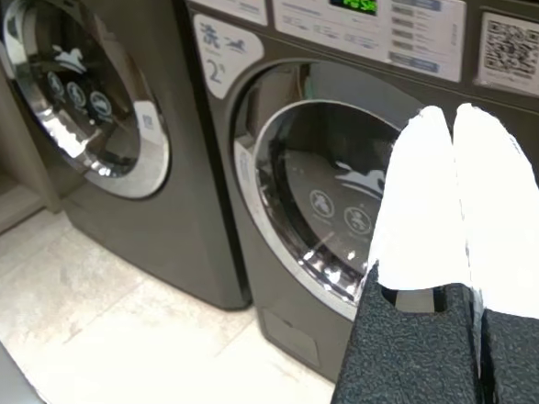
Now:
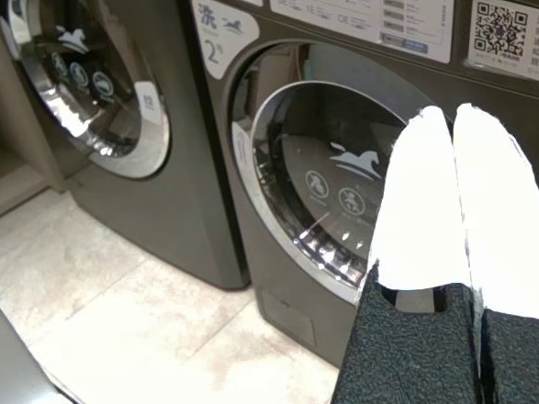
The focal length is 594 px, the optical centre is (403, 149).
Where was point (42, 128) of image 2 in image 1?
[37, 148]
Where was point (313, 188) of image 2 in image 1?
[317, 207]
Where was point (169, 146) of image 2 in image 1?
[169, 165]
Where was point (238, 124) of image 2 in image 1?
[240, 143]
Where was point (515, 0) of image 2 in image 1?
[527, 18]
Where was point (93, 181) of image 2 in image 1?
[89, 201]
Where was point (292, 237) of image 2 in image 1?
[296, 257]
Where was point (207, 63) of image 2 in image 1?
[209, 83]
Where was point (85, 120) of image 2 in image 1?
[82, 140]
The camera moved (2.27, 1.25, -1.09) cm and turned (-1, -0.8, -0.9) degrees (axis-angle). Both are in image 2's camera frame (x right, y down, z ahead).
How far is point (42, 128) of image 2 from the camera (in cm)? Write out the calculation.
In image 1: (37, 148)
Lens distortion: small
With the camera's turn undone = (37, 148) rotated by (1, 0.8, 0.9) degrees = (48, 132)
Disparity in x = 48 - 42 = 6 px, too small to triangulate
Depth by eye ≈ 160.9 cm
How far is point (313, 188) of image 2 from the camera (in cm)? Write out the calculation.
In image 1: (317, 207)
Lens distortion: small
With the camera's turn undone = (317, 207) rotated by (1, 0.8, 0.9) degrees = (325, 195)
Disparity in x = 325 - 313 = 12 px
Pixels from centre = 325 - 403 = -78 px
Depth = (focal length · move right - pixels from centre · move ahead) / disparity = (594 · 2.27 - (-78) · (-1.09)) / 12 = (1348.38 - 85.02) / 12 = 1263.36 / 12 = 105.3 cm
